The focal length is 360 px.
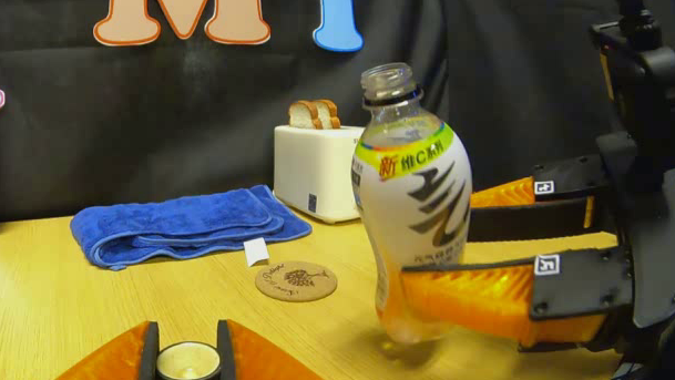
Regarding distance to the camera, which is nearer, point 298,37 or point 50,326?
point 50,326

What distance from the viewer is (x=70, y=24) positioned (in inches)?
15.97

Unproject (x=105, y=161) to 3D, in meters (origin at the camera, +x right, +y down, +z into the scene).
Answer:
(-0.397, -0.056, 0.518)

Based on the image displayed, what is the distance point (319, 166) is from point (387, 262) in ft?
1.262

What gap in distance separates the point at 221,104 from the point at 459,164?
0.570 metres

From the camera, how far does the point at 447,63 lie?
0.806 metres

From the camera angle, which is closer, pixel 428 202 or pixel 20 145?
pixel 428 202

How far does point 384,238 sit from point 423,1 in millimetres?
803

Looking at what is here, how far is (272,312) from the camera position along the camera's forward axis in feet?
1.027

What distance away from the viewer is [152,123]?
22.13 inches

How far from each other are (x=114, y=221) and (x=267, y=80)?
445 mm

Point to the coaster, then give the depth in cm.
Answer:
[296, 281], 37.6 cm

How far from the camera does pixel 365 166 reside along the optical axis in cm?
18.1

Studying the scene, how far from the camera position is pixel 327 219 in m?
0.573

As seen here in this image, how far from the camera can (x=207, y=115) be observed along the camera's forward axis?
0.626 metres

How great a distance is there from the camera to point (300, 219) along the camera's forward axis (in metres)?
0.566

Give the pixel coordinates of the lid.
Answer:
(188, 363)

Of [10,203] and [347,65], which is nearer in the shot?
[10,203]

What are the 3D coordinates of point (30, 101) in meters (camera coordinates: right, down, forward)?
(-0.478, -0.167, 0.394)
